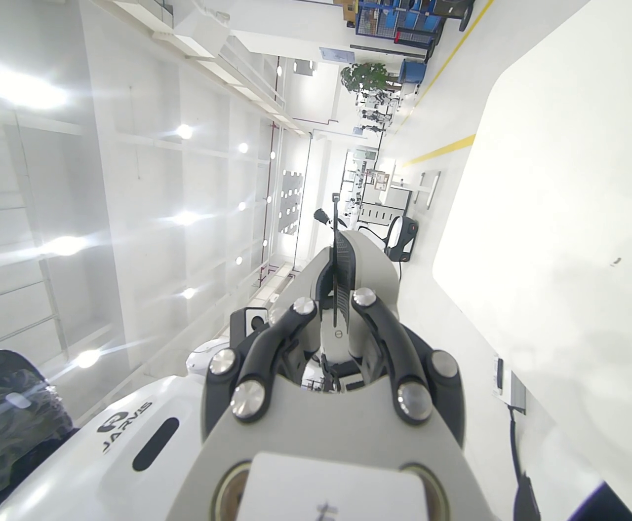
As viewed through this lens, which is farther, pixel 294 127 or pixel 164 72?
pixel 294 127

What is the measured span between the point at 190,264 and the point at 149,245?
1.082 metres

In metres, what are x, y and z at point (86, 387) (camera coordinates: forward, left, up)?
(3.837, 4.351, -2.522)

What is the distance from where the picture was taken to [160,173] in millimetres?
4440

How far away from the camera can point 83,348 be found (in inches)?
147.72

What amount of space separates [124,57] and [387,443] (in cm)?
588.4

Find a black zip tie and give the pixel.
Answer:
(335, 277)

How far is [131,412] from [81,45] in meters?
5.363

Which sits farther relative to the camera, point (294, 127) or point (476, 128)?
point (294, 127)

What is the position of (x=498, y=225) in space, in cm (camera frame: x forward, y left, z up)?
(45.7, -34.0, 3.7)

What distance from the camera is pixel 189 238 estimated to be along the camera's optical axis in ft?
17.248

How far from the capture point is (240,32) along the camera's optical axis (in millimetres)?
4130

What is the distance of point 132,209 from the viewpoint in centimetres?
408.6

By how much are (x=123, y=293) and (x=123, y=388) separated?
1.926 meters

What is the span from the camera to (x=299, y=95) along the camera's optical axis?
22.959 feet

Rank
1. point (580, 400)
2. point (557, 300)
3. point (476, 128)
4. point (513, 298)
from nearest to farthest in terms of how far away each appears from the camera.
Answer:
point (580, 400) → point (557, 300) → point (513, 298) → point (476, 128)

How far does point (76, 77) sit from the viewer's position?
3.149 m

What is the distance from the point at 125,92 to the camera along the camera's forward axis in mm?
3720
